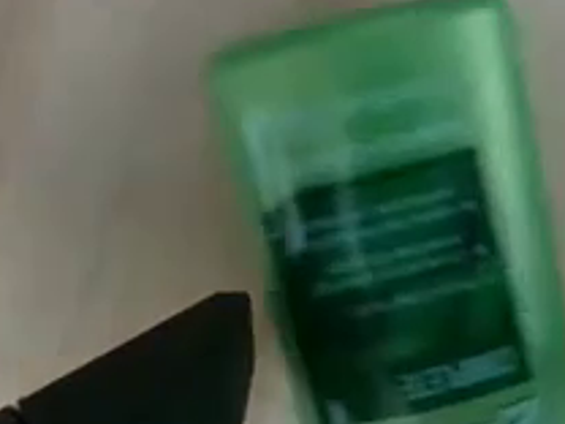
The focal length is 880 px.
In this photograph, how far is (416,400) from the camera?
9.9 centimetres

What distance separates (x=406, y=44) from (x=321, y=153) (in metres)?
0.015

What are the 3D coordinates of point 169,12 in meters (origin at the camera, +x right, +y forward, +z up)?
(-0.014, 0.123, 0.027)

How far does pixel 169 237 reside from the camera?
12.7 centimetres

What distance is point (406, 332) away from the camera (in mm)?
98

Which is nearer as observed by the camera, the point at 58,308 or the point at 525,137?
the point at 525,137

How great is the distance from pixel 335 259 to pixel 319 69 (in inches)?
0.82

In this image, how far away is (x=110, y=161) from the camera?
0.414ft

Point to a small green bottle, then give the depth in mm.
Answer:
(403, 357), 98 mm

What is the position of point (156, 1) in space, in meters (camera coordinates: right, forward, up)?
(-0.016, 0.123, 0.028)

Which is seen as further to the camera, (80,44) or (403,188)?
(80,44)

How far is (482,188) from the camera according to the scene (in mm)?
95

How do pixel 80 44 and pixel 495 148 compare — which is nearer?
pixel 495 148

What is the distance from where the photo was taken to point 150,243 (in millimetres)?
127

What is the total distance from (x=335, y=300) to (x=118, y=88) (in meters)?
0.046

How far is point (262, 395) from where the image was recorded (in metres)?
0.129

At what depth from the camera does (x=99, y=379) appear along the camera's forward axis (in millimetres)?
85

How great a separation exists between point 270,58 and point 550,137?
0.044 m
